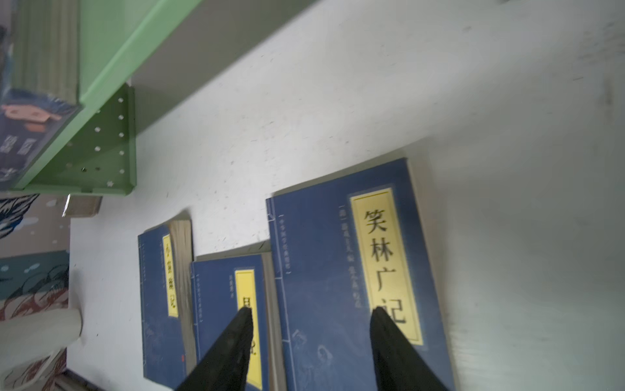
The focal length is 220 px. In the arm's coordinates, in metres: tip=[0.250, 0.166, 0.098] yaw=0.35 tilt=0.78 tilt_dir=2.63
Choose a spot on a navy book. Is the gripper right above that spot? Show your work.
Navy book: pixel (352, 262)
Going straight down, the gripper lands at: (363, 277)
Offset right in the picture: about -0.009 m
Offset up in the picture: about 0.008 m
Picture right, in the arm's axes = (cos(yaw), sin(yaw)) = (cos(0.35), sin(0.35)) = (0.939, 0.343)
Picture up, in the arm's axes = (-sin(yaw), cos(yaw)) = (-0.343, 0.939)
Move = offset right * picture right + offset up * picture up = -0.009 * (0.939, 0.343) + 0.008 * (-0.343, 0.939) = (-0.011, 0.004) m
New position = tip + move = (0.250, 0.166) + (-0.011, 0.004) = (0.239, 0.170) m
Distance to move = sqrt((-0.011)^2 + 0.004^2) = 0.012 m
Lined up (within 0.02 m)? 0.012 < 0.02, so yes
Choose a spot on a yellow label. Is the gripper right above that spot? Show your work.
Yellow label: pixel (376, 222)
Going straight down, the gripper lands at: (363, 277)
Offset right in the picture: about 0.010 m
Offset up in the picture: about 0.036 m
Picture right, in the arm's axes = (cos(yaw), sin(yaw)) = (cos(0.35), sin(0.35)) = (0.939, 0.343)
Picture up, in the arm's axes = (-sin(yaw), cos(yaw)) = (-0.343, 0.939)
Move = offset right * picture right + offset up * picture up = 0.010 * (0.939, 0.343) + 0.036 * (-0.343, 0.939) = (-0.003, 0.037) m
New position = tip + move = (0.250, 0.166) + (-0.003, 0.037) = (0.247, 0.203) m
Distance to move = sqrt((-0.003)^2 + 0.037^2) = 0.037 m
Lined up (within 0.02 m)? 0.037 >= 0.02, so no
